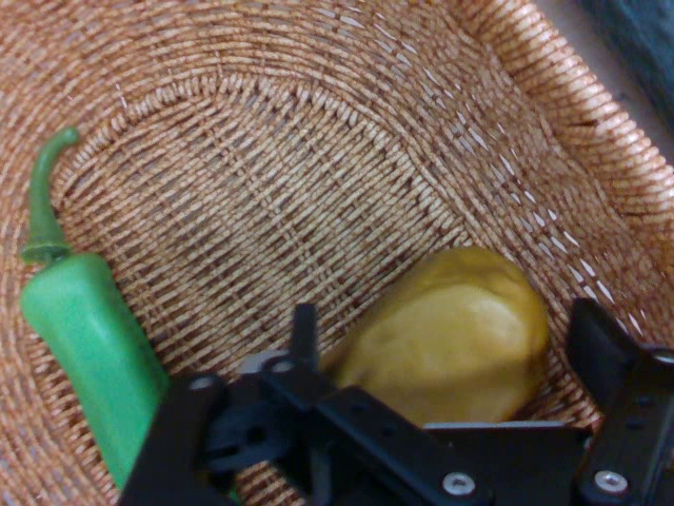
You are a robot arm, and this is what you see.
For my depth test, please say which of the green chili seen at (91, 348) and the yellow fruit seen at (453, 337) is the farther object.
Probably the green chili.

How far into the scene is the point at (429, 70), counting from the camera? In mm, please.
206 millimeters, roughly.

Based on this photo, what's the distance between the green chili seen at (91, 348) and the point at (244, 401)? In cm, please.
Straight line: 9.8 centimeters.

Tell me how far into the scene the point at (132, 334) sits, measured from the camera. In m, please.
The point at (132, 334) sits about 0.221 meters away.

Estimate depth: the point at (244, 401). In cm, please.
13.7 centimeters.

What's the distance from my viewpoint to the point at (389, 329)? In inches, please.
The point at (389, 329) sits about 7.2 inches away.

